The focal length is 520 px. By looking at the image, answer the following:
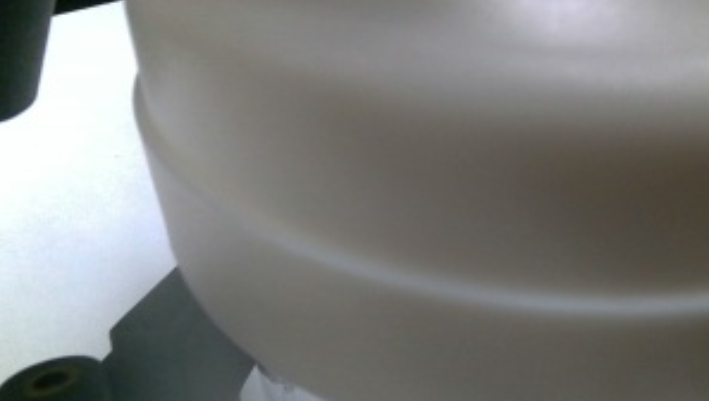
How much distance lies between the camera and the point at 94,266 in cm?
18.2

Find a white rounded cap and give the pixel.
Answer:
(523,216)

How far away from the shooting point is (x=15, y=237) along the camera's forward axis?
195mm

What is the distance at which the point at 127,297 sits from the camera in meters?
0.169

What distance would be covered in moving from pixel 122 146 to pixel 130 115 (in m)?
0.031

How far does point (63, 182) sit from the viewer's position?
22.3 centimetres

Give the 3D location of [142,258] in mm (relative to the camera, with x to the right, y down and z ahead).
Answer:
(-71, 20, 183)

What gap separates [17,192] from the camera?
218mm

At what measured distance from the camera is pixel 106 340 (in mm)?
156

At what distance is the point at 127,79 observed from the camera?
0.984ft

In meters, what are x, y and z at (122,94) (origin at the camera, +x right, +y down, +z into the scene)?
(-0.119, -0.055, 0.286)

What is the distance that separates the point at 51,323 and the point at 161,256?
0.037 meters

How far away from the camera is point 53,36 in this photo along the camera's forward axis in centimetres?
35.6
